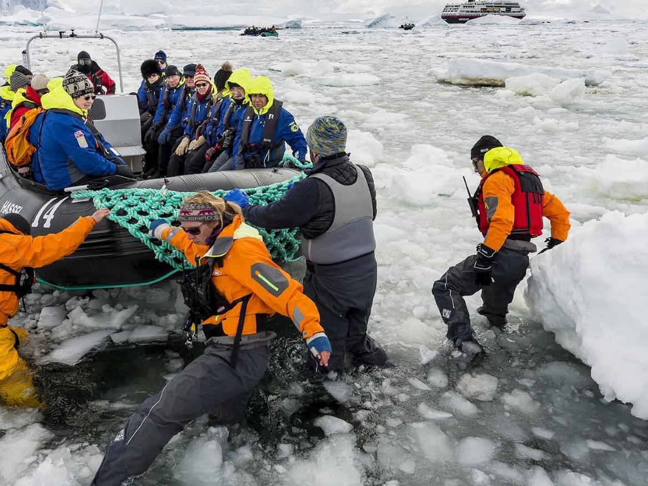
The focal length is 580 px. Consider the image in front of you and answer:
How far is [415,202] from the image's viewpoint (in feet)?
19.9

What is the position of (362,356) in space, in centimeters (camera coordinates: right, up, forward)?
(22, -65, 336)

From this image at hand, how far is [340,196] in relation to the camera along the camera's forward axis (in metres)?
2.88

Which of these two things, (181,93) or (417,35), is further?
(417,35)

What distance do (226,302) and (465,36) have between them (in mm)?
44210

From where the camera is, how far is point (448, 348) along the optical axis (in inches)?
142

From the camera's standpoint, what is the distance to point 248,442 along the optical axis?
2.79 meters

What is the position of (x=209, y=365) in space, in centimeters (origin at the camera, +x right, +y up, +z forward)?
(-50, -54, 249)

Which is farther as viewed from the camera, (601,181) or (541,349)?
(601,181)

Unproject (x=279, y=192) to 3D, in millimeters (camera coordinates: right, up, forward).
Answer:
(-316, 353, 4024)

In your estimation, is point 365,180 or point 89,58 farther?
point 89,58

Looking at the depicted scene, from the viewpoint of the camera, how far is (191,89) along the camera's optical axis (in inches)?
240

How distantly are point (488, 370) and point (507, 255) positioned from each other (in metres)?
0.67

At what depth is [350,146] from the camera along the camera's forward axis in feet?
26.1

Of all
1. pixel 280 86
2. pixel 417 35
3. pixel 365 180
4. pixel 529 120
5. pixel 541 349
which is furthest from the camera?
pixel 417 35

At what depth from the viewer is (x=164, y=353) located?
345 centimetres

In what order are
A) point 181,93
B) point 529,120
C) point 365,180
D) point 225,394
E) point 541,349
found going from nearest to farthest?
point 225,394 → point 365,180 → point 541,349 → point 181,93 → point 529,120

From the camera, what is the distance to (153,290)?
4177 millimetres

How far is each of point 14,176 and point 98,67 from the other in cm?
336

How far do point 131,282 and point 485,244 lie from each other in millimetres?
2214

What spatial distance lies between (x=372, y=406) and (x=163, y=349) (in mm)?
1325

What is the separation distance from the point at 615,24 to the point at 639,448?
8720 centimetres

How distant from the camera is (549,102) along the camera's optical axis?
484 inches
